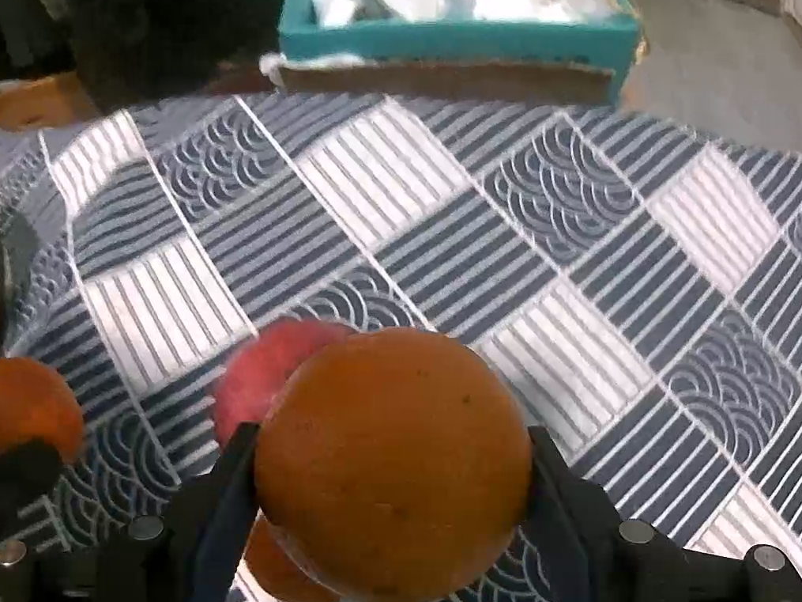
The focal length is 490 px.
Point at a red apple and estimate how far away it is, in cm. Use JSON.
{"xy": [259, 369], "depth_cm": 17.1}
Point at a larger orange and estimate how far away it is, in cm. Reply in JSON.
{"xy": [391, 465], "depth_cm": 8.3}
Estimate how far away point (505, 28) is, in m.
0.376
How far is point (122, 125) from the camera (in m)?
0.297
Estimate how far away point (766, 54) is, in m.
0.926
